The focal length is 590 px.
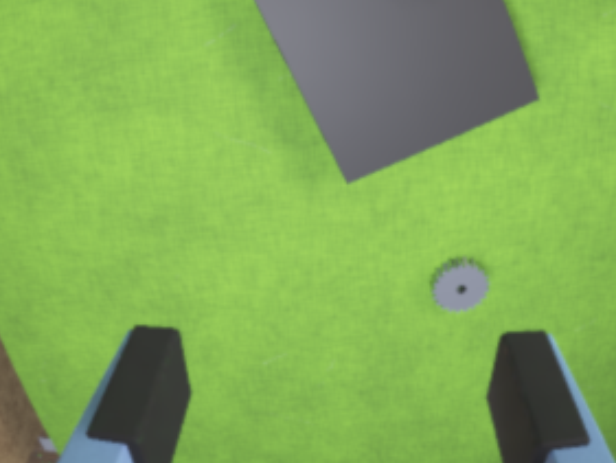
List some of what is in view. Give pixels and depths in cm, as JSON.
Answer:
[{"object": "gear", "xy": [459, 284], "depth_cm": 42.6}]

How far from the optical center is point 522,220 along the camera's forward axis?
0.41 metres

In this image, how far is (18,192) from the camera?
1.371 feet

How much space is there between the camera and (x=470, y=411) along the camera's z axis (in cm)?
51.3

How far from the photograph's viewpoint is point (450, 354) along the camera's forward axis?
18.82 inches

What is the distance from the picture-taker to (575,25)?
342mm

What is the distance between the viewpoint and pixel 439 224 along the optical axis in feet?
1.37

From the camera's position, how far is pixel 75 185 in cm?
41.3

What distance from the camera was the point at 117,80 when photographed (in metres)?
0.37
